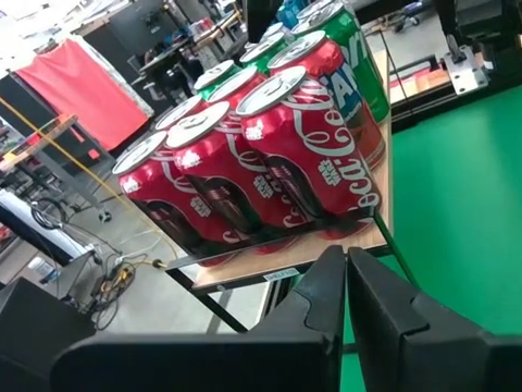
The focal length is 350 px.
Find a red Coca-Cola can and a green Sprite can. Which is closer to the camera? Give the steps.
Red Coca-Cola can: at (294, 125), depth ~ 21.4 cm
Green Sprite can: at (219, 72), depth ~ 37.7 cm
Depths: 21.4 < 37.7
Answer: red Coca-Cola can
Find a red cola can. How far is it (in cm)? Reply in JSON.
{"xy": [153, 184], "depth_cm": 27.1}
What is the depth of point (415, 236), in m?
0.443
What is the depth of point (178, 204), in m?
0.283
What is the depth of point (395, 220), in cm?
48.4
